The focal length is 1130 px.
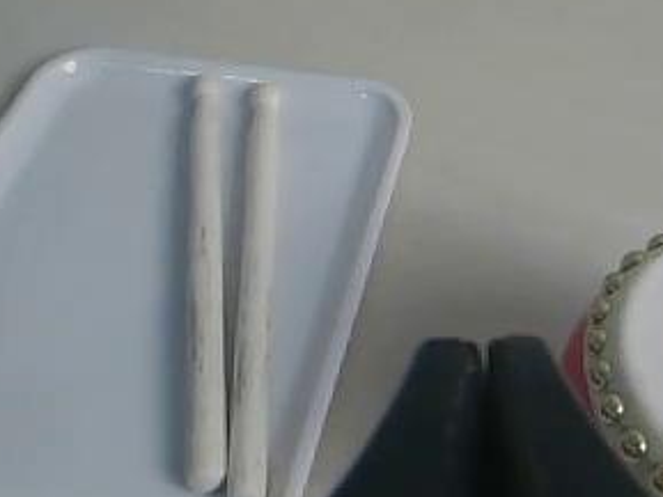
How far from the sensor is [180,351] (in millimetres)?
478

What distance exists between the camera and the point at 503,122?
1.809 feet

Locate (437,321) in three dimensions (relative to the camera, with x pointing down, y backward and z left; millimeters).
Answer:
(31, -476, -44)

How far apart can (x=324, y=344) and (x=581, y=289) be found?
111 millimetres

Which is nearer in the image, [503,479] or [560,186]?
[503,479]

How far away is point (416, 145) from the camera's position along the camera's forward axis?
1.788 ft

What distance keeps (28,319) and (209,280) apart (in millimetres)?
74

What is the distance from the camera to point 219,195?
0.53 m

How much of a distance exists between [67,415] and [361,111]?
0.20m

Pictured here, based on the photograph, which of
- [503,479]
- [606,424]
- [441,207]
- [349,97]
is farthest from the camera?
[349,97]

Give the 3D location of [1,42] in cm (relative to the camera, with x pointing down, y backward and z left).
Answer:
(-11.0, -61.5, 17.3)

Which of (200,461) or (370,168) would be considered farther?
(370,168)

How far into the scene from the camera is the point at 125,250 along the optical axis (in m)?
0.52

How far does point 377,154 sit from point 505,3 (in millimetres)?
138

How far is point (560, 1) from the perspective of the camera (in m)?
0.61

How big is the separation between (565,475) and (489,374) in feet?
0.06

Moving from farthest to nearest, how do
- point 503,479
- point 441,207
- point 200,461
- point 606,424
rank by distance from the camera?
point 441,207, point 200,461, point 606,424, point 503,479

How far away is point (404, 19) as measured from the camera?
609 millimetres

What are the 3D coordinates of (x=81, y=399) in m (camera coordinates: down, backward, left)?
(0.057, -0.468, 0.095)

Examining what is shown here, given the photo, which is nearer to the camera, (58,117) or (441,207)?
(441,207)

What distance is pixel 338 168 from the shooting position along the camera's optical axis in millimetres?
536

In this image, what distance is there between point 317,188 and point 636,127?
0.525ft

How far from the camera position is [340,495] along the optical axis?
88mm
